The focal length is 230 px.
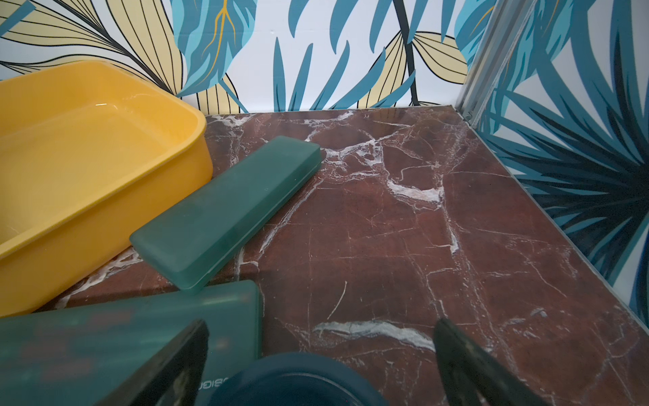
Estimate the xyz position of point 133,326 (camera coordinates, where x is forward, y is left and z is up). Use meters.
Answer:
(0.159, 0.130, -0.083)

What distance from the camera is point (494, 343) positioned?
171 millimetres

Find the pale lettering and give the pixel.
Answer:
(215,382)

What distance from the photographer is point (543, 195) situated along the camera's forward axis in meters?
0.314

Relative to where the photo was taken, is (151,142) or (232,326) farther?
(151,142)

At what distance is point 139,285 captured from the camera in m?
0.204

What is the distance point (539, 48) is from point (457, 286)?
33.9cm

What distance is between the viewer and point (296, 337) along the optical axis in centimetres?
17.5

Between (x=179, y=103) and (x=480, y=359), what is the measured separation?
12.75 inches

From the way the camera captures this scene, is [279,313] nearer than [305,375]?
No

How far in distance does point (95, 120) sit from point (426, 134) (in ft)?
1.748

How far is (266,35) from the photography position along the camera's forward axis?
14.15 inches

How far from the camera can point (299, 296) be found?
19.5 cm

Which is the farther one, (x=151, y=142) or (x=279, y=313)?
(x=151, y=142)

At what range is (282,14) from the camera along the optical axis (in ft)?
1.123

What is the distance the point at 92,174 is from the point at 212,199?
0.707ft

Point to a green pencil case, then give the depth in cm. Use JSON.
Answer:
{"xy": [115, 334], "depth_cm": 15.6}

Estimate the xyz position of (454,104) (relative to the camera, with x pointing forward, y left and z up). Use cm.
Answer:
(44.4, -26.5, 17.4)

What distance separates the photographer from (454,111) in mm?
391
